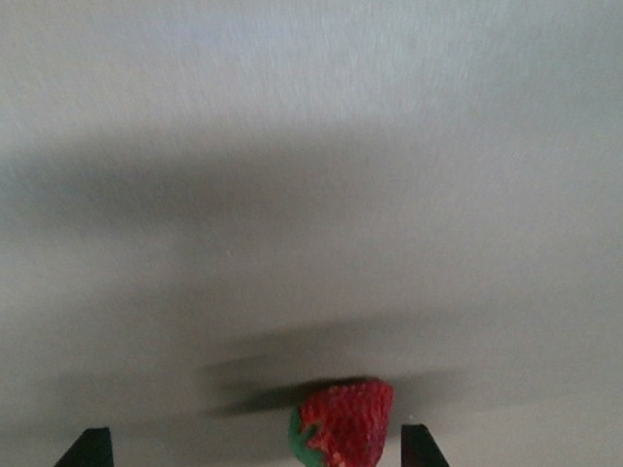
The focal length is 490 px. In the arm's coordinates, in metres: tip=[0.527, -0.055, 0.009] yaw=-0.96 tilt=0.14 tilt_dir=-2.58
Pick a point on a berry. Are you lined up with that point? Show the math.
Berry: at (344, 430)
Going straight down, the gripper lands at: (260, 409)
Gap right in the picture ≈ 0.029 m
Gap up in the picture ≈ 0.004 m
Picture right, in the arm's axes = (cos(yaw), sin(yaw)) = (cos(-0.96), sin(-0.96)) = (0.574, -0.819)
Picture up, in the arm's axes = (-sin(yaw), cos(yaw)) = (0.819, 0.574)
Move = gap right × picture right + gap up × picture up = 0.029 × (0.574, -0.819) + 0.004 × (0.819, 0.574) = (0.020, -0.021) m
Target = tip + move = (0.527, -0.055) + (0.020, -0.021) = (0.547, -0.076) m
Length of the move = √(0.020² + (-0.021)²) = 0.029 m
Lined up (within 0.02 m)? 0.029 ≥ 0.02, so no
